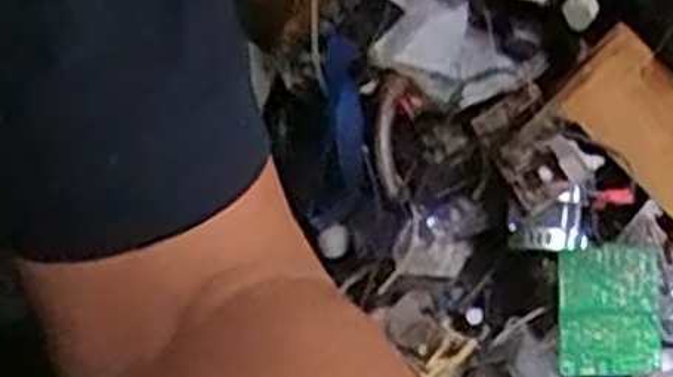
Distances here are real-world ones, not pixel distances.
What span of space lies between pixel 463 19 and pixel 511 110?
4.30 inches

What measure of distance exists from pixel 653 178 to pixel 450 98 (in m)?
0.22

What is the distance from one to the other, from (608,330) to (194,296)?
74.3 cm

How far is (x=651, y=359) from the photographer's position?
0.99 metres

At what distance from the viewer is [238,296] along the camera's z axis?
0.33 metres

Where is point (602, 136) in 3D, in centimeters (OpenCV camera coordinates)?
(26.7, -5.3, 109.4)

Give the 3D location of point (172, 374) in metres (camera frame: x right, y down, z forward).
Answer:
(-0.045, 0.052, 0.317)

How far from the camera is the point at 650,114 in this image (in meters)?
1.05

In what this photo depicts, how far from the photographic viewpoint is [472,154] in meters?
1.17

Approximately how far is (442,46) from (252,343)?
30.95 inches

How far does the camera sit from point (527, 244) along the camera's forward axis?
1.09 metres

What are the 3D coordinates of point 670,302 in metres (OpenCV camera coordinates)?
(0.320, 0.108, 1.025)

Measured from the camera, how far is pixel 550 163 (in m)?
1.05

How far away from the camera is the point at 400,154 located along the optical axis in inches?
43.59

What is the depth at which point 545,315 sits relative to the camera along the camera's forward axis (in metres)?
1.04

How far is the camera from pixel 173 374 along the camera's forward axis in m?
0.32

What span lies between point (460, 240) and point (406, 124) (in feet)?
0.46
